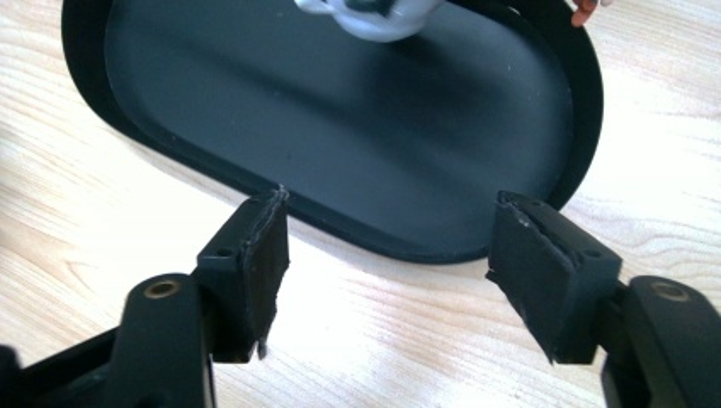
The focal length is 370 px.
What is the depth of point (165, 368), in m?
0.052
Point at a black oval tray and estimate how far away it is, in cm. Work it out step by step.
Position in the image: (417, 123)
Edges: (121, 131), (599, 131)
Apparent size = 599 − 121 = 478 px
Physical size ≈ 25.0 cm
Depth = focal length × physical size / apparent size = 370 × 25.0 / 478 = 19.4 cm
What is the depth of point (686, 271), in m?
0.182
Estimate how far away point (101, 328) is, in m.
0.227
